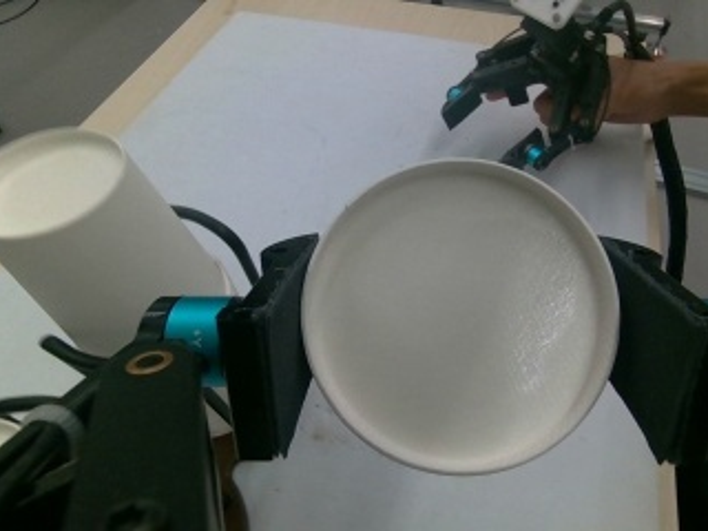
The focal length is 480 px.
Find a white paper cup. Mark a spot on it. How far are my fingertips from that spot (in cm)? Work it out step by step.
Where the fingertips would meet: at (452, 297), depth ~ 11.4 cm
White paper cup: at (60, 204), depth ~ 16.0 cm
Ahead = object depth - fingertip depth = 16.0 - 11.4 = 4.6 cm
Right of the fingertips ~ -12.8 cm
Down from the fingertips ~ -2.8 cm
Straight-line distance = sqrt(ahead**2 + right**2 + down**2) = sqrt(4.6**2 + (-12.8)**2 + (-2.8)**2) = 13.9 cm
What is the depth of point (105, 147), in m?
0.174
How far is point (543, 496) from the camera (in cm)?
28.6
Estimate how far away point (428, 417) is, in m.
0.089
